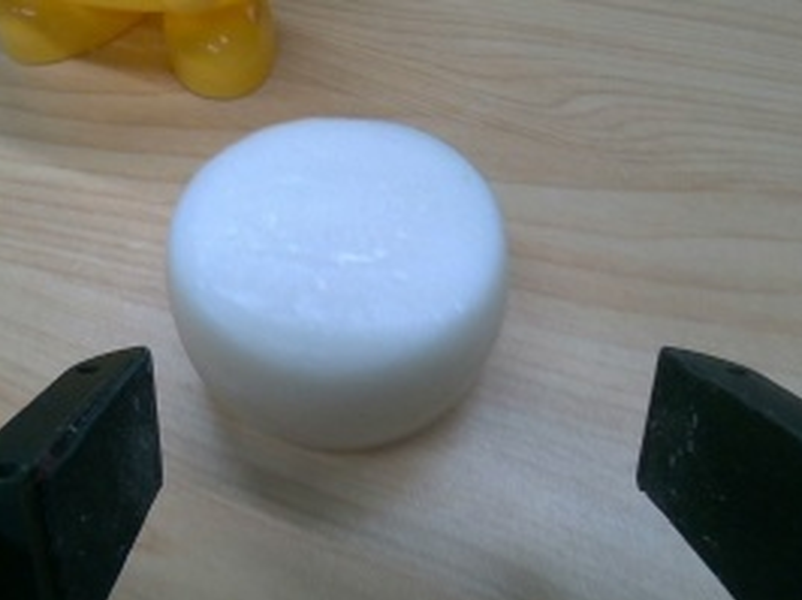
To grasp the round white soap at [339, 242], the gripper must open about 6.0 centimeters.
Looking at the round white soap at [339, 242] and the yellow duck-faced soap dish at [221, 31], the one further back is the yellow duck-faced soap dish.
